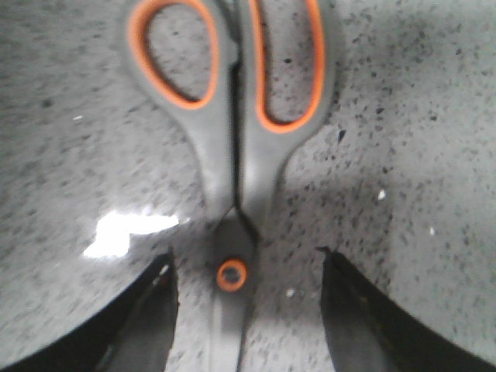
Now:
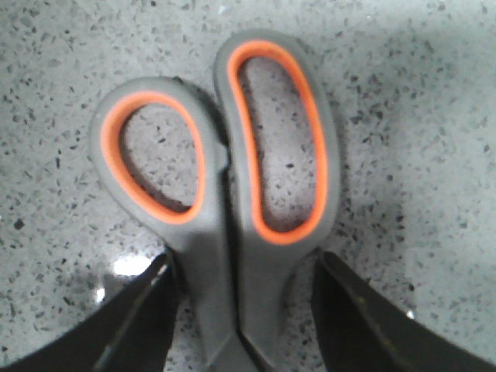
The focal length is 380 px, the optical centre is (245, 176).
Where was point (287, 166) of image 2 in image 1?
[285, 60]
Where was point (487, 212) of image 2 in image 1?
[455, 108]
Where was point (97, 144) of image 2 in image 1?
[119, 29]
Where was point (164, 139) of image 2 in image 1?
[180, 32]
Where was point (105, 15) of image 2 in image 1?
out of view
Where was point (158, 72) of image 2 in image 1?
out of view
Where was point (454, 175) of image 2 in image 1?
[429, 74]
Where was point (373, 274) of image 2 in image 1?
[353, 158]
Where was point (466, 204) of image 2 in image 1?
[437, 100]
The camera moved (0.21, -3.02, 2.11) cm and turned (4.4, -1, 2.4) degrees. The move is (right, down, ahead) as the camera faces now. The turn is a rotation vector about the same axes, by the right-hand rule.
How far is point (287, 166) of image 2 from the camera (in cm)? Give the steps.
Same point in image 1: (285, 60)
Lens distortion: small
Without the rotation = (285, 60) rotated by (-4.4, 1, -2.4) degrees = (287, 89)
Shift in y = 89 - 166 = -77 px
Pixels from centre = 89 - 176 = -87 px
Depth = (focal length * move down - pixels from centre * move ahead) / shift = (380 * (-3.02) - (-87) * 2.11) / (-77) = (-1147.6 - (-183.57)) / (-77) = -964.03 / (-77) = 12.5 cm
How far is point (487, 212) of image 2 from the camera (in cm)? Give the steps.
Same point in image 1: (455, 108)
Lens distortion: small
Without the rotation = (455, 108) rotated by (-4.4, 1, -2.4) degrees = (459, 128)
Shift in y = 128 - 212 = -84 px
Pixels from centre = 128 - 176 = -48 px
Depth = (focal length * move down - pixels from centre * move ahead) / shift = (380 * (-3.02) - (-48) * 2.11) / (-84) = (-1147.6 - (-101.28)) / (-84) = -1046.32 / (-84) = 12.5 cm
